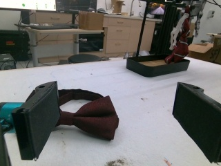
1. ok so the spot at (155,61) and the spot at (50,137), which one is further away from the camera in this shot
The spot at (155,61).
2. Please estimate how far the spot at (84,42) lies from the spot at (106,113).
Approximately 2.70 metres.
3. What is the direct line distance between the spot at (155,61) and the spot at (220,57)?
Approximately 2.29 metres.
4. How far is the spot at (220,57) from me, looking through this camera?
Approximately 2.27 metres.
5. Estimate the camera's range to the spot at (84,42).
Approximately 2.73 metres.
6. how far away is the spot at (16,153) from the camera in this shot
Approximately 0.15 metres.
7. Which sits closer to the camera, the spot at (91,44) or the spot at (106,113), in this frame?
The spot at (106,113).
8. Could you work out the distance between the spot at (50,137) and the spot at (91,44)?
Approximately 2.78 metres.
